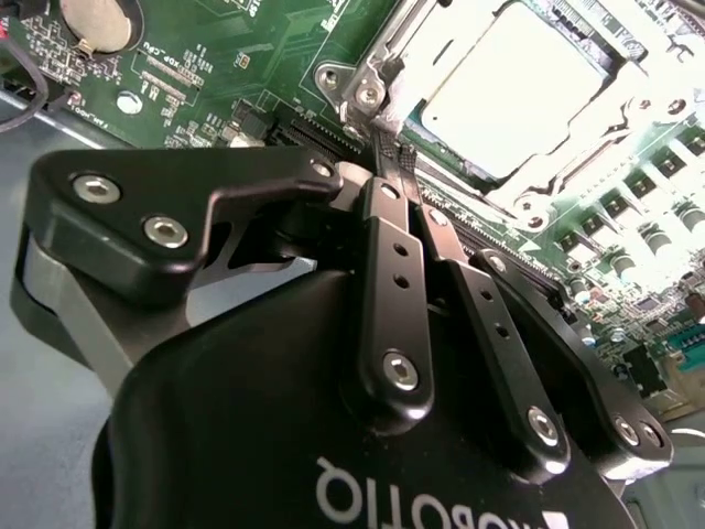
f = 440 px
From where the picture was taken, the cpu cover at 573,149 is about 14.2 cm away.
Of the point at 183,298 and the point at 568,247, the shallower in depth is the point at 183,298.
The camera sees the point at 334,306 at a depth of 8.7 cm.
